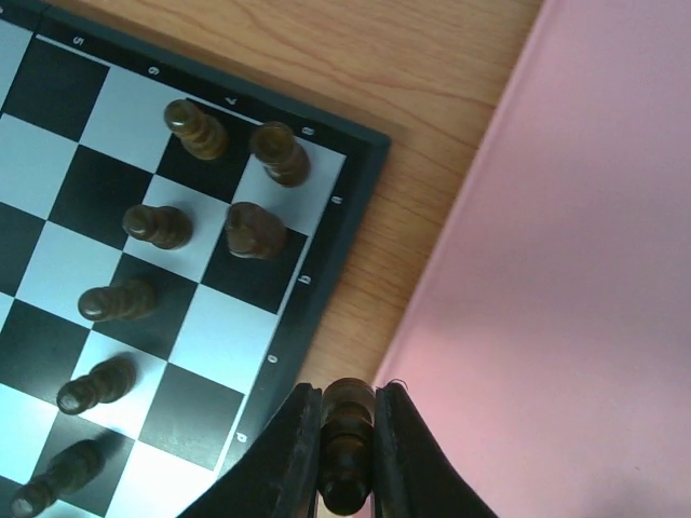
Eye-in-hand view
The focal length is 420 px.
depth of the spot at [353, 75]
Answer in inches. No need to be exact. Approximately 7 in.
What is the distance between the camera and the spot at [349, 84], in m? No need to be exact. Approximately 0.17 m.
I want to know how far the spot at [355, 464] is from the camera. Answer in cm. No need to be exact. Approximately 8 cm.
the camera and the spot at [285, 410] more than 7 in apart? No.
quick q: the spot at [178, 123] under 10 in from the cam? Yes.
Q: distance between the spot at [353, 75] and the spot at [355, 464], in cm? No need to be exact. Approximately 15 cm.
